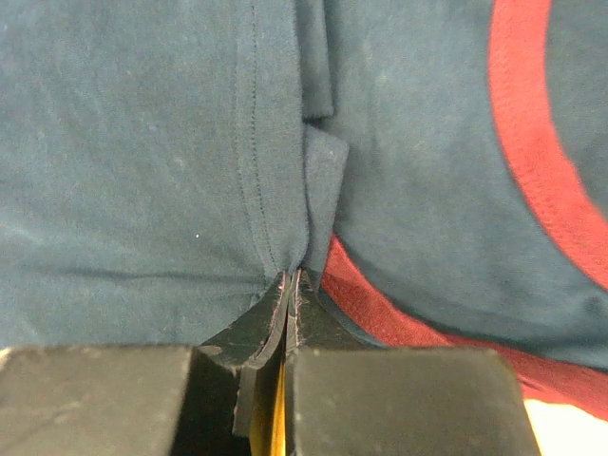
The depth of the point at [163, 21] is 15 cm.
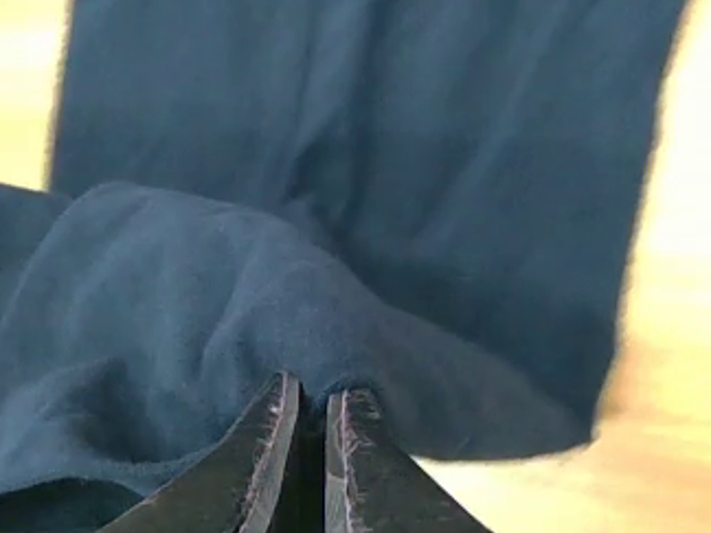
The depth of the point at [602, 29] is 27 cm.
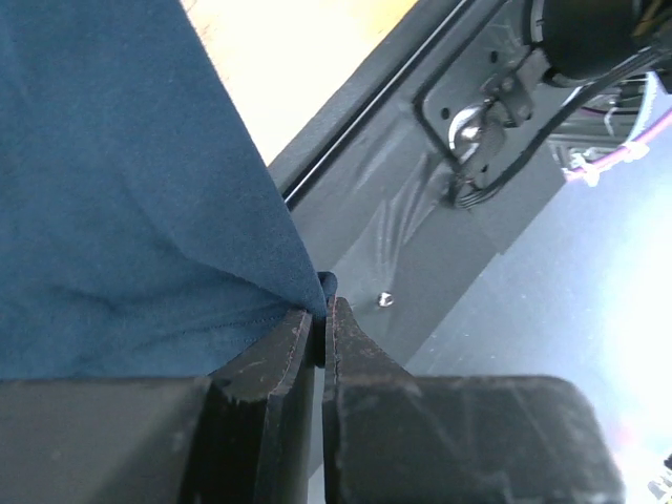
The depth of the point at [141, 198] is 14 cm.
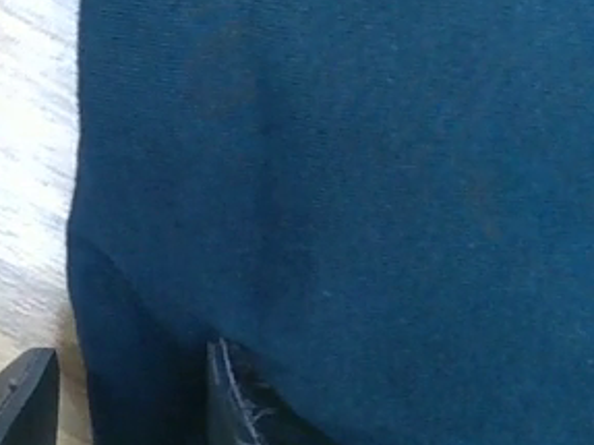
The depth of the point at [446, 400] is 15 cm.
